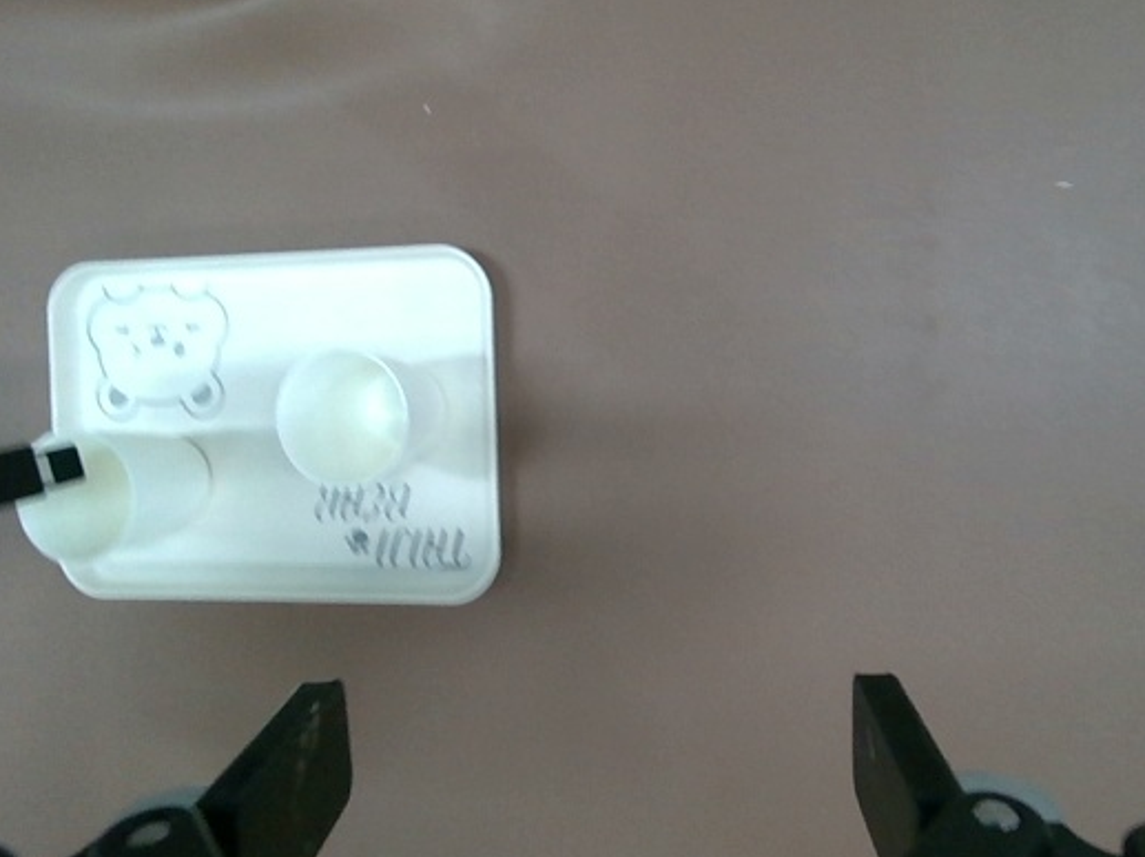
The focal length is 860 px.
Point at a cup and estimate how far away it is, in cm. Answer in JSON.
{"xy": [147, 486], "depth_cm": 50.2}
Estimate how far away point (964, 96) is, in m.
0.488
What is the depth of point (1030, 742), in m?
0.490
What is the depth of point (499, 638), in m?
0.536
